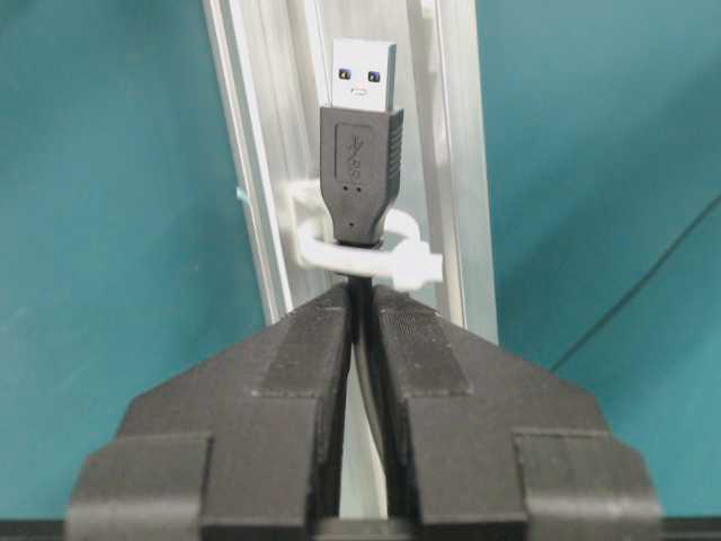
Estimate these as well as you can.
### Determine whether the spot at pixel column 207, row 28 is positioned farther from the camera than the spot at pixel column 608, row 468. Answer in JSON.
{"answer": true}

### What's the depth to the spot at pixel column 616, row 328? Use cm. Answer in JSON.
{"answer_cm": 26.1}

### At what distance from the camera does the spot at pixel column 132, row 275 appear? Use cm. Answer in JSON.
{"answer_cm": 18.9}

